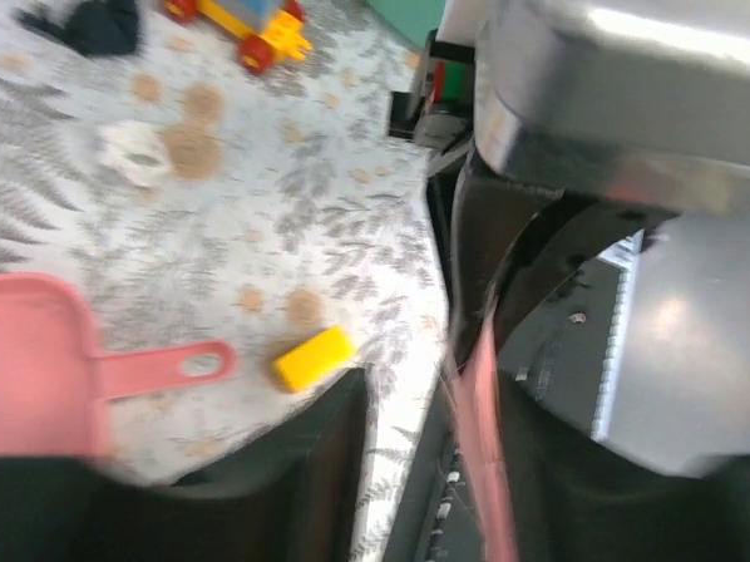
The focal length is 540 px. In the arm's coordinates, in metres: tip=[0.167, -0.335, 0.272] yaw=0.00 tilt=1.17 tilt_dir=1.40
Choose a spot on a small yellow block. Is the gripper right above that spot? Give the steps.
Small yellow block: at (319, 356)
Going straight down, the gripper lands at: (296, 420)
Offset right in the picture ≈ 0.009 m
Offset up in the picture ≈ 0.042 m
Picture right, in the arm's axes = (cos(yaw), sin(yaw)) = (cos(0.00), sin(0.00)) = (1.000, 0.000)
Picture up, in the arm's axes = (-sin(yaw), cos(yaw)) = (0.000, 1.000)
Move = offset right × picture right + offset up × picture up = 0.009 × (1.000, 0.000) + 0.042 × (0.000, 1.000) = (0.009, 0.042) m
Goal = tip + move = (0.167, -0.335) + (0.009, 0.042) = (0.176, -0.293) m
Length of the move = √(0.009² + 0.042²) = 0.043 m
Lined up (within 0.02 m)? 0.043 ≥ 0.02, so no
